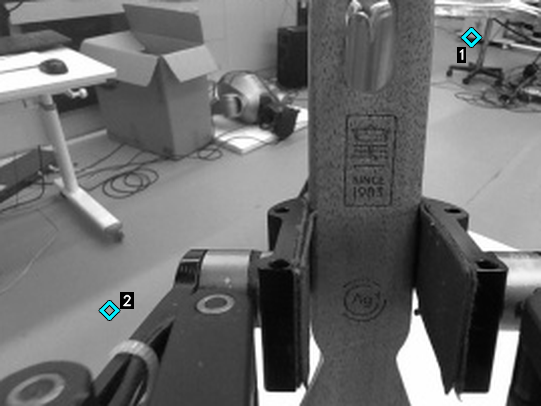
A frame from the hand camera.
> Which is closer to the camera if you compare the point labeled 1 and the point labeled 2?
point labeled 2
